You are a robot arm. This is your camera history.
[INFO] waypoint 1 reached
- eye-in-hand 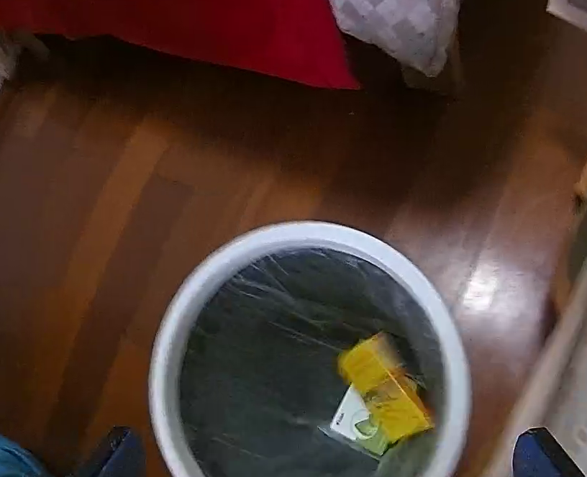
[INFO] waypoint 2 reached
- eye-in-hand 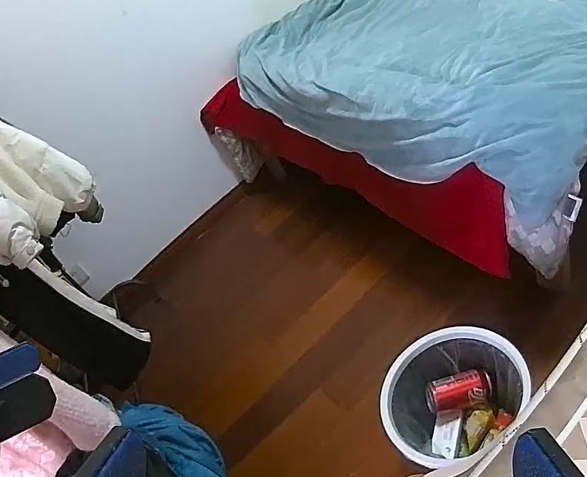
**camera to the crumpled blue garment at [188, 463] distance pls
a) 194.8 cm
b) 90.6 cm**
b

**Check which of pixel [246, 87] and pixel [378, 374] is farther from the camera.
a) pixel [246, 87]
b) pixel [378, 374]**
a

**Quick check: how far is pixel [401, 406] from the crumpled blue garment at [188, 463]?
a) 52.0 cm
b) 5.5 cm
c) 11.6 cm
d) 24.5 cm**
a

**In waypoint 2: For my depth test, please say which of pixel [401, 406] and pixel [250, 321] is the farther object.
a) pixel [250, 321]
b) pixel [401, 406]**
a

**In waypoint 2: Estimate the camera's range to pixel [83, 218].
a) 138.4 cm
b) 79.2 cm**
a

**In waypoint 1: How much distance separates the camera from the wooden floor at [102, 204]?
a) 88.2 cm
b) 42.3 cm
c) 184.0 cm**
a

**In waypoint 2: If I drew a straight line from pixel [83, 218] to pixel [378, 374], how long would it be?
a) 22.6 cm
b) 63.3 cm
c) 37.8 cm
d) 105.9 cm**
d

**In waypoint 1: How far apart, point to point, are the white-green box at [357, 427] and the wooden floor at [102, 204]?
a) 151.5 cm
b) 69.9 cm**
b

